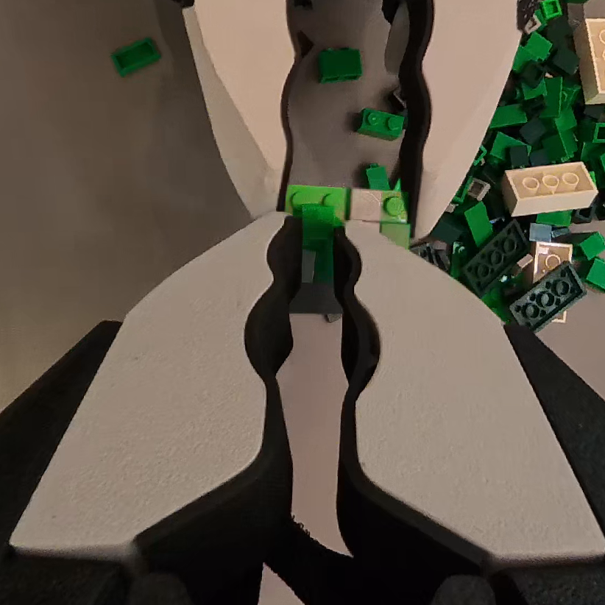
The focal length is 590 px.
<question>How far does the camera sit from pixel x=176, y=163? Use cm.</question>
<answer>22.4</answer>
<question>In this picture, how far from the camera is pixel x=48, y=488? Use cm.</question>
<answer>7.1</answer>
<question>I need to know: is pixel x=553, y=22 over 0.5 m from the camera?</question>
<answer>no</answer>
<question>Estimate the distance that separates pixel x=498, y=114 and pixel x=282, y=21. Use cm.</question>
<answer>12.5</answer>
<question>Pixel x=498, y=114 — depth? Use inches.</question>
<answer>8.9</answer>
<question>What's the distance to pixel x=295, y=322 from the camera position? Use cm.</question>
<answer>23.6</answer>
